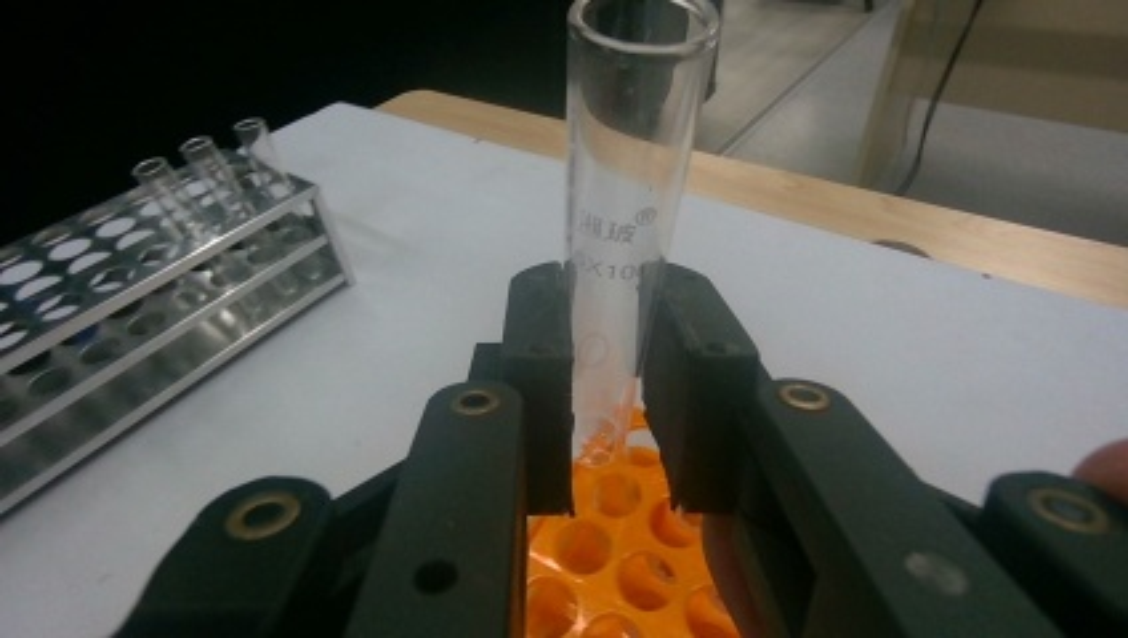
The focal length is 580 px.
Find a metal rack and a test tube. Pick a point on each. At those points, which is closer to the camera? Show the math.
Metal rack: pixel (139, 299), depth ≈ 29.9 cm
Test tube: pixel (613, 136), depth ≈ 6.5 cm
Depths: 6.5 < 29.9
Closer to the camera: test tube
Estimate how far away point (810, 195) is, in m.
0.454
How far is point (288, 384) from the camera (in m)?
0.317
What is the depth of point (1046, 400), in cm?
27.4
